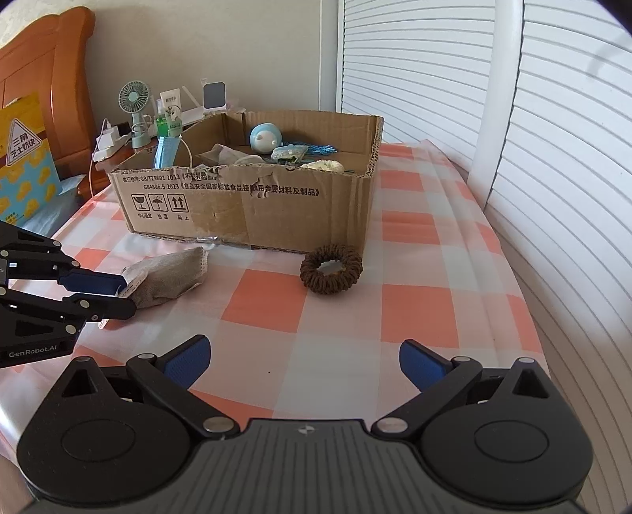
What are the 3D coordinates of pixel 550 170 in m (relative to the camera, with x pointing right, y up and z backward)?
(0.278, 0.117, -0.235)

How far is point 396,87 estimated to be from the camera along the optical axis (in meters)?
0.571

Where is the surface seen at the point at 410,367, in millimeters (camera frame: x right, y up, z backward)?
(47, -43, -123)

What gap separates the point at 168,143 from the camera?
0.812ft

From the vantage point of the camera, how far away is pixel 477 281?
0.725ft

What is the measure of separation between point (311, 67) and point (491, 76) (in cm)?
78.8

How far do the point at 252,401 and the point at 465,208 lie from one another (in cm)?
30.9

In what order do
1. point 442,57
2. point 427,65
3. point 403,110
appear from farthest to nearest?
point 403,110 > point 427,65 > point 442,57

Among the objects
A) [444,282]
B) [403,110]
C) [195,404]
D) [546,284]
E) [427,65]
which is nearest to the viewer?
[195,404]

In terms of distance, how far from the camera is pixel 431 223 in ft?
0.934

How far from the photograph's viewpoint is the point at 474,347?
0.576 feet

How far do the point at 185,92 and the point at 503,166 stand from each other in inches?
38.06

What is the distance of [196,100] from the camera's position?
2.761ft

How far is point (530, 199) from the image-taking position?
0.915 feet

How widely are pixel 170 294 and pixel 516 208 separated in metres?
0.404

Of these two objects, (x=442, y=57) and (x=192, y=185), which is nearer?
(x=192, y=185)

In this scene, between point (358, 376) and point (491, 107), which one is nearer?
point (358, 376)

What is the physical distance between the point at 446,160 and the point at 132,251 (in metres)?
0.480

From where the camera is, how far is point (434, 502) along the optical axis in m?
0.032

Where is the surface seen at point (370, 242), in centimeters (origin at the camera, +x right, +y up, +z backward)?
(5.8, 2.7, -26.3)

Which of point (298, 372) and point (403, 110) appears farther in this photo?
point (403, 110)

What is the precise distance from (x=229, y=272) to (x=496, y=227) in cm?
35.7

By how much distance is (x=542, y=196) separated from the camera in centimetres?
25.7
